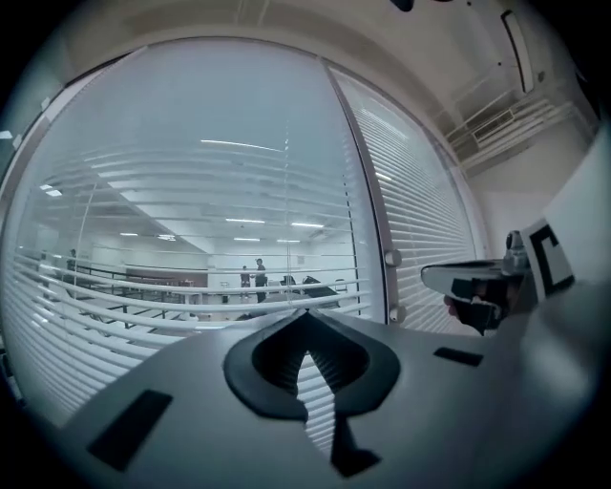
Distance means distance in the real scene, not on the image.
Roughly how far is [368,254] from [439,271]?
0.12 meters

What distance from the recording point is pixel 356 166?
0.928 ft

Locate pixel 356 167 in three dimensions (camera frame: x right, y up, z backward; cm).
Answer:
(10.7, 16.5, -28.2)

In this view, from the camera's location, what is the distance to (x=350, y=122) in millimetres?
325

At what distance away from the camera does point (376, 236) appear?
248 millimetres

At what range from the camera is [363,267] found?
243mm

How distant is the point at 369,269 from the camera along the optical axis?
0.787ft

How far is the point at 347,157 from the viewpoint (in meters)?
0.29

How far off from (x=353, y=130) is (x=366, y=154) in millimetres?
87

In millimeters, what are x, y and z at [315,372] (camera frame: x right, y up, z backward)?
(12, -186, -165)

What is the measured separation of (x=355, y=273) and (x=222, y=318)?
0.21 metres

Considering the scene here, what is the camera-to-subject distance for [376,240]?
247 millimetres

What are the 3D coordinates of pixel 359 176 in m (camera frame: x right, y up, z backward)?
(0.110, 0.142, -0.278)

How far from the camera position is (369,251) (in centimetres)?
24.6

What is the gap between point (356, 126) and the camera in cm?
33.0
